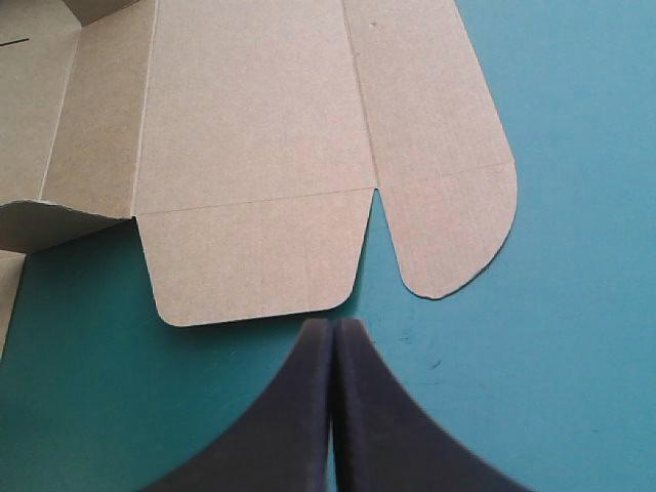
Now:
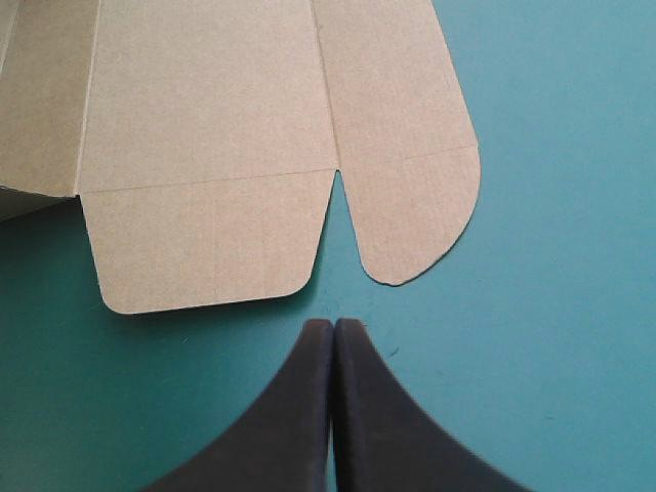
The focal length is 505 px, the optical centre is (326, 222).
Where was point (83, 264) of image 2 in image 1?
[139, 281]
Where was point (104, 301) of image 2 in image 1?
[159, 315]
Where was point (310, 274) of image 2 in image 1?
[351, 288]
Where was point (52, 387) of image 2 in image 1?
[112, 396]
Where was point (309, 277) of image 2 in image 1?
[350, 291]
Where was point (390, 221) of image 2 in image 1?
[428, 237]
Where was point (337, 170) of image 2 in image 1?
[376, 189]
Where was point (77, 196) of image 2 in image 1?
[133, 217]
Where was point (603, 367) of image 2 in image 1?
[648, 379]
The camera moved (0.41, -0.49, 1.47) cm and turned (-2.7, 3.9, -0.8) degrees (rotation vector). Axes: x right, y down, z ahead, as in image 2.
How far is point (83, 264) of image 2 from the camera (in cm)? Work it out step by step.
Match in image 1: (139, 281)
Lens distortion: small
With the camera's turn undone = (139, 281) rotated by (2.7, -3.9, 0.8) degrees = (99, 255)
Disparity in x = 99 - 83 = 16 px
Pixels from centre = 99 - 326 = -227 px
Depth = (focal length * move right - pixels from centre * move ahead) / disparity = (505 * 0.41 - (-227) * 1.47) / 16 = (207.05 - (-333.69)) / 16 = 540.74 / 16 = 33.8 cm
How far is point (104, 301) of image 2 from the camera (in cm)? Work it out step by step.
Match in image 1: (159, 315)
Lens distortion: small
With the camera's turn undone = (159, 315) rotated by (2.7, -3.9, 0.8) degrees = (120, 290)
Disparity in x = 120 - 104 = 16 px
Pixels from centre = 120 - 326 = -206 px
Depth = (focal length * move right - pixels from centre * move ahead) / disparity = (505 * 0.41 - (-206) * 1.47) / 16 = (207.05 - (-302.82)) / 16 = 509.87 / 16 = 31.9 cm
